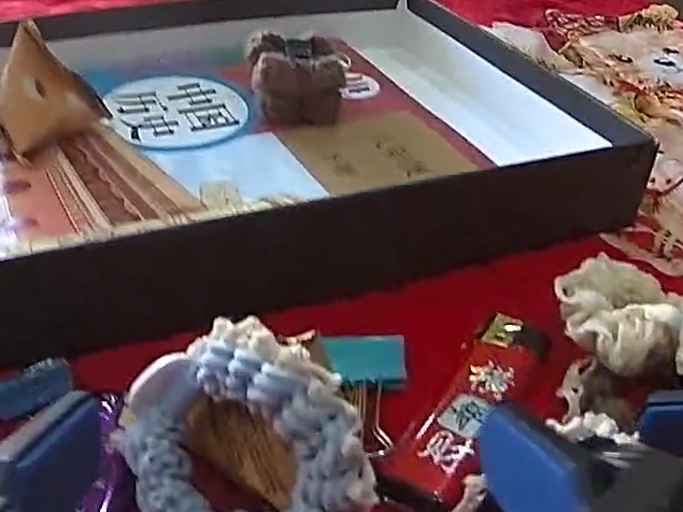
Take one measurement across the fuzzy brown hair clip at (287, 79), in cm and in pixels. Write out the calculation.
True span: about 4.4 cm
Edges: (251, 79), (344, 79)
Span in pixels = 344 - 251 = 93 px
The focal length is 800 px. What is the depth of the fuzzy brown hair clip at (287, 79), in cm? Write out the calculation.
Distance = focal length * true span / span in pixels = 800 * 4.4 / 93 = 37.8 cm
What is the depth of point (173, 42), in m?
0.43
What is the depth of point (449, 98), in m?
0.41
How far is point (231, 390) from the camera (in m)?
0.18
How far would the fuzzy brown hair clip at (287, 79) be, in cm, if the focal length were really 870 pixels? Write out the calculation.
Distance = focal length * true span / span in pixels = 870 * 4.4 / 93 = 41.2 cm
